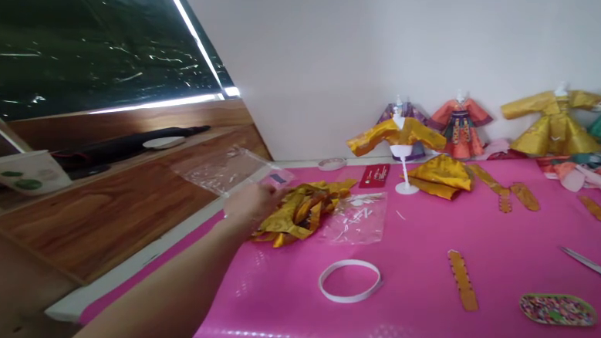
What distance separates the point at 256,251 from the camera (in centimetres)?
50.2

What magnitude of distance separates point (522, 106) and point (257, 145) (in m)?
0.835

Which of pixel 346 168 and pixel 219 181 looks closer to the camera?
pixel 219 181

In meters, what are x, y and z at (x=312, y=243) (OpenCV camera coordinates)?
(0.026, 0.182, 0.476)

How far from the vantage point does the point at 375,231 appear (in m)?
0.448

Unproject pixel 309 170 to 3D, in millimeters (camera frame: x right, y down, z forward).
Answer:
(34, 7, 812)

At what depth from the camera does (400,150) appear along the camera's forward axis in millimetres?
488

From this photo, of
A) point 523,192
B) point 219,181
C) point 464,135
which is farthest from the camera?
point 219,181

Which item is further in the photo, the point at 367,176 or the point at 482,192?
the point at 367,176

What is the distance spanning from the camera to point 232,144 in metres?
0.843

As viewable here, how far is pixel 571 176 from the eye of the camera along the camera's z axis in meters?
0.363

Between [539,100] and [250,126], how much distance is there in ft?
2.853

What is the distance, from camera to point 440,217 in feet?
1.387

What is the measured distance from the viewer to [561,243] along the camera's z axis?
27.8 centimetres

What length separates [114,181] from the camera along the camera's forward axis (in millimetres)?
633

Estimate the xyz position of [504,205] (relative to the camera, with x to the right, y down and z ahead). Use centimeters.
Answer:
(39.9, 10.3, 38.8)

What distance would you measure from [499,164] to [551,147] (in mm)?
178

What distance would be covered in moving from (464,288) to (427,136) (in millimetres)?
347

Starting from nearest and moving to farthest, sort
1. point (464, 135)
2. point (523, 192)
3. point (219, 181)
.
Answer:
point (523, 192) < point (464, 135) < point (219, 181)

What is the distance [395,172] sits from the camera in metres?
0.647

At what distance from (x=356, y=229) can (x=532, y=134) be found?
1.765 ft

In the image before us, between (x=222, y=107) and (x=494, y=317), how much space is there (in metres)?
1.001
